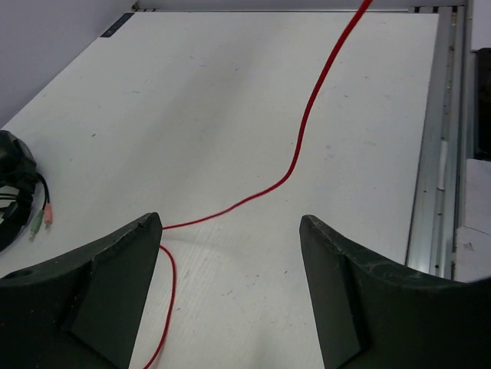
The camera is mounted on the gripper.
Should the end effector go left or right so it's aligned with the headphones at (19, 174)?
left
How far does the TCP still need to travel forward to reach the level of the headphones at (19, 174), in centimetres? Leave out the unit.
19.4
